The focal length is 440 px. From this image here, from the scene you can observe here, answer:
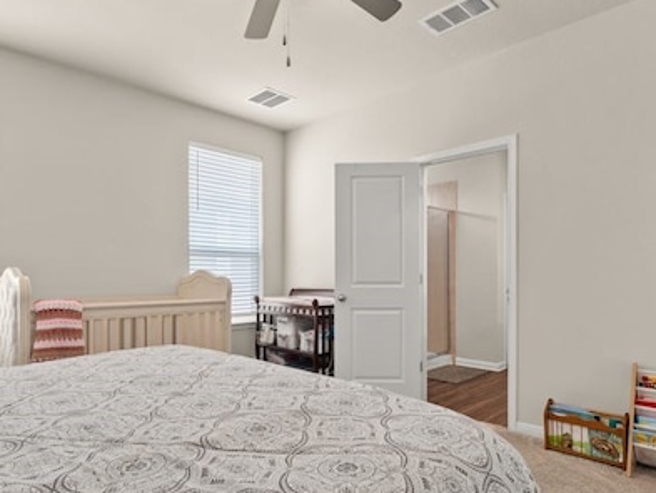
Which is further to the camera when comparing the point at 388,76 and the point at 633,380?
the point at 388,76

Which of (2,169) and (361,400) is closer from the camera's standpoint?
(361,400)

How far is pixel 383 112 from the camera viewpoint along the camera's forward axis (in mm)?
3937

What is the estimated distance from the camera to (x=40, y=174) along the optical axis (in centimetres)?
298

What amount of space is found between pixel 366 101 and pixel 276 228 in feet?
4.97

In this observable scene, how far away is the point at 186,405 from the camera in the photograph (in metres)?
1.13

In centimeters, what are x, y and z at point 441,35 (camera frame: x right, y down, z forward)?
(71, -134, 300)

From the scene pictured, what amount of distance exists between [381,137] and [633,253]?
2069mm

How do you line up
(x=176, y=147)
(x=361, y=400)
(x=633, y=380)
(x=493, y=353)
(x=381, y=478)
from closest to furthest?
(x=381, y=478) → (x=361, y=400) → (x=633, y=380) → (x=176, y=147) → (x=493, y=353)

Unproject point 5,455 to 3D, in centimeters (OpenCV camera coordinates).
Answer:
(-63, 41, 79)

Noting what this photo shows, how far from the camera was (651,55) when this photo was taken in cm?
266

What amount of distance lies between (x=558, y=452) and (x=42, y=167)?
12.5 feet

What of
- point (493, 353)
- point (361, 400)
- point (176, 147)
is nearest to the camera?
point (361, 400)

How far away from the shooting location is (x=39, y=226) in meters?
2.95

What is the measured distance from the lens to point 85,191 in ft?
10.5

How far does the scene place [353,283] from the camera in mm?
3597

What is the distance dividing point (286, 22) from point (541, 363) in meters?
2.66

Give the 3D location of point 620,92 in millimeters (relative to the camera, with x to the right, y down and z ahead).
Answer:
(1672, -873, 2747)

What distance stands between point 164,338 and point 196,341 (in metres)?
0.25

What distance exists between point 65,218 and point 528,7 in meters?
3.27

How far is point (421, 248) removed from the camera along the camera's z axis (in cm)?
365

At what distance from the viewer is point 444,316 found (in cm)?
527

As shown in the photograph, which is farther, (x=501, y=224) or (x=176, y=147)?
(x=501, y=224)
